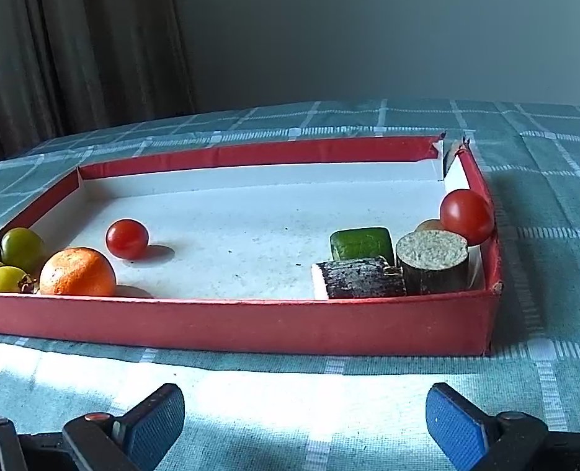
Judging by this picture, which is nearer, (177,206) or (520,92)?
(177,206)

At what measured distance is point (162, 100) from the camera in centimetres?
129.1

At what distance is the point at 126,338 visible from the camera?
209mm

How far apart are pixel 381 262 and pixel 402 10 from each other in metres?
0.990

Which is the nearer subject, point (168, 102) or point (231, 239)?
point (231, 239)

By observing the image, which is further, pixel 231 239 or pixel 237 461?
pixel 231 239

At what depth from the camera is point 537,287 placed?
0.212m

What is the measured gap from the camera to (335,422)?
0.162 m

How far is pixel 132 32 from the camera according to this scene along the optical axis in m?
1.120

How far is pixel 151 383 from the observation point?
191mm

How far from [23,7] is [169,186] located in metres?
0.791

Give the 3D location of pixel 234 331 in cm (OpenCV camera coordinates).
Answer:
(-2.3, 4.0, 19.1)

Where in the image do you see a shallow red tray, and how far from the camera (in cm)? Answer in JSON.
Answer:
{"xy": [224, 323], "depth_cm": 18.8}

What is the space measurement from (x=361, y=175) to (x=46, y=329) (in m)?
0.236

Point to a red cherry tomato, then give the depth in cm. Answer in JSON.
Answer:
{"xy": [126, 239], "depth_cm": 27.6}

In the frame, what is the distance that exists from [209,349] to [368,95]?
104.2cm

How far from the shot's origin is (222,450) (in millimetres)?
156

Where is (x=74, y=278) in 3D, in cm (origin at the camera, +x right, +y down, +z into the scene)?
(-11.1, 2.0, 22.1)

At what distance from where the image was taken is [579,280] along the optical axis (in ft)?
0.696
